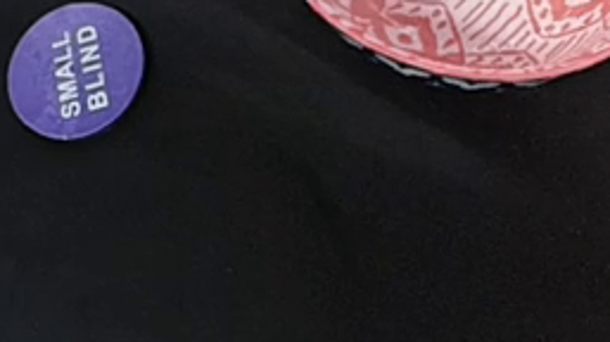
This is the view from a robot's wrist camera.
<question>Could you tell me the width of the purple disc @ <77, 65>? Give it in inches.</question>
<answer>About 1.8 inches</answer>
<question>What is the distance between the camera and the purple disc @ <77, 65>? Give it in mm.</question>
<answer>About 256 millimeters</answer>
